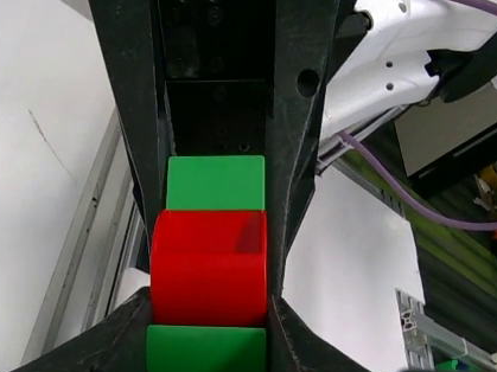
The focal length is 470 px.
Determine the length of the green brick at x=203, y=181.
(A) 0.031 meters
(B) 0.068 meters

(A)

